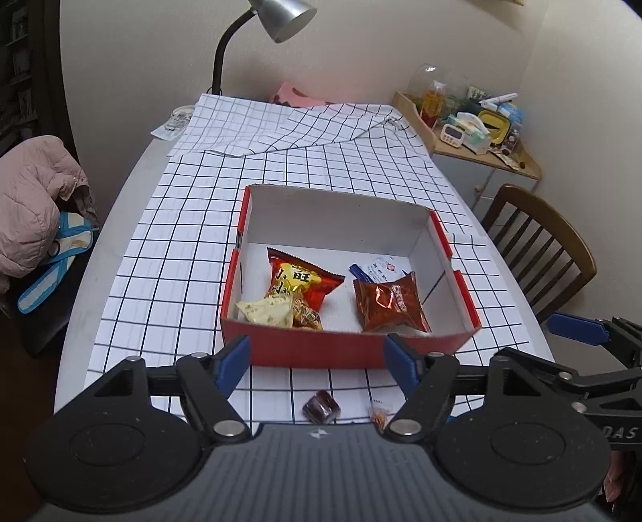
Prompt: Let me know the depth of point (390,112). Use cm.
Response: 83.6 cm.

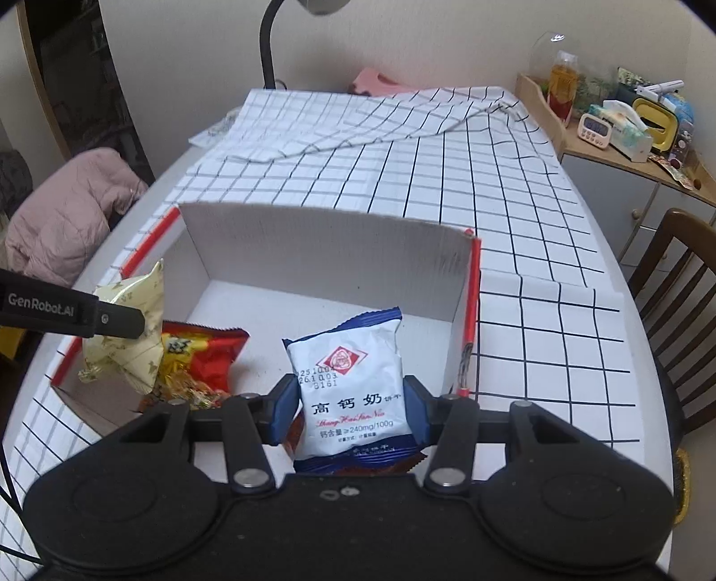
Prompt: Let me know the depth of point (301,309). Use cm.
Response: 33.3 cm.

